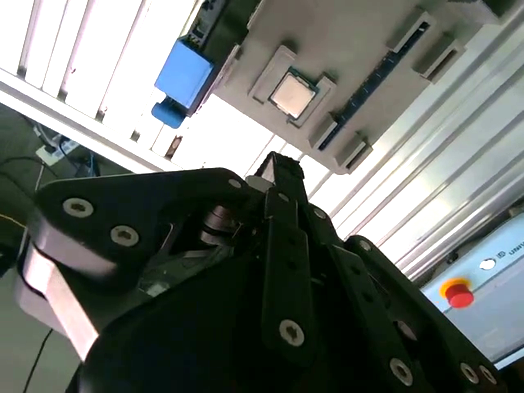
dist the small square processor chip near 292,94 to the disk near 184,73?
Measured point to point, the small square processor chip near 292,94 and the disk near 184,73 are 16.3 centimeters apart.
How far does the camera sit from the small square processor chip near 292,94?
From the lens, the small square processor chip near 292,94 is about 30.5 centimeters away.
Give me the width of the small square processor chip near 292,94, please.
The true width of the small square processor chip near 292,94 is 3.3 centimeters.
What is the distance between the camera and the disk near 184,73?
The disk near 184,73 is at a depth of 15.9 centimeters.
